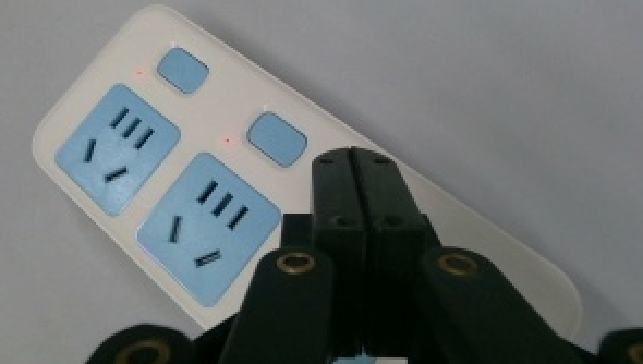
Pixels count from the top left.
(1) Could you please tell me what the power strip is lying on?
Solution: A plain grey surface
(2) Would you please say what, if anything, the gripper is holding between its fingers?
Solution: Nothing visible; its fingers are closed
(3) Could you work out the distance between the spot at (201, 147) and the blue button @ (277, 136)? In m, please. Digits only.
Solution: 0.024
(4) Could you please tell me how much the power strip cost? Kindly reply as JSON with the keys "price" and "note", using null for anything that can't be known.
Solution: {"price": null, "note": "The price of the power strip can't be told from the photo."}
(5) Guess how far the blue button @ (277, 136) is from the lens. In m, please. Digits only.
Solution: 0.141
